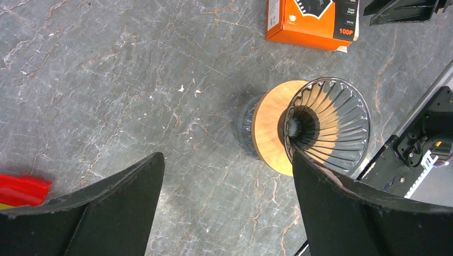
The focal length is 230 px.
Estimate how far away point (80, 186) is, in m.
0.315
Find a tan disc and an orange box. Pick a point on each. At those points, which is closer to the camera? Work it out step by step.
Tan disc: at (275, 100), depth ≈ 27.8 cm
Orange box: at (309, 23), depth ≈ 34.3 cm
Comparison: 27.8 < 34.3
Answer: tan disc
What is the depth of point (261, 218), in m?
0.395
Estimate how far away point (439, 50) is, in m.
0.506
